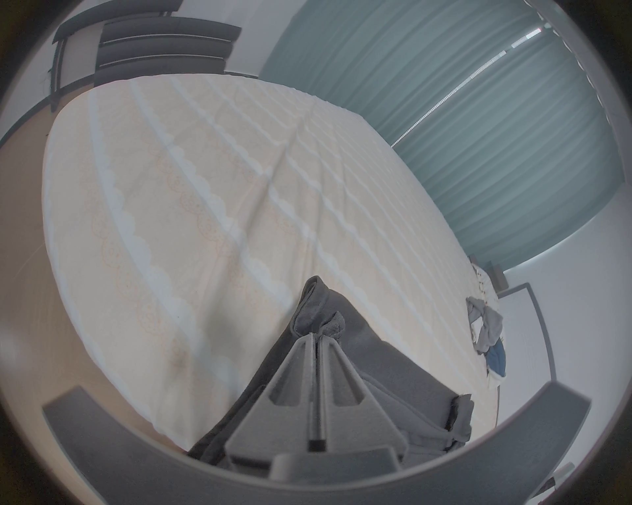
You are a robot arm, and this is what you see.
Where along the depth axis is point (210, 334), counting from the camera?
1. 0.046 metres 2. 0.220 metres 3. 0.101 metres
3. 0.101 metres

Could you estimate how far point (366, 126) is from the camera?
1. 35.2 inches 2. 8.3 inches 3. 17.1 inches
1. 35.2 inches

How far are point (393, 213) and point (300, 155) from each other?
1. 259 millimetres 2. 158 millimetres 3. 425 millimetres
1. 259 millimetres

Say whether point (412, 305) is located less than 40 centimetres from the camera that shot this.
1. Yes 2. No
1. Yes

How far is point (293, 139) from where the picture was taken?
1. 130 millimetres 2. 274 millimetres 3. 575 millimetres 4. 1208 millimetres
2. 274 millimetres

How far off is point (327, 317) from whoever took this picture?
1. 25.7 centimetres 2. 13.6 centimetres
2. 13.6 centimetres

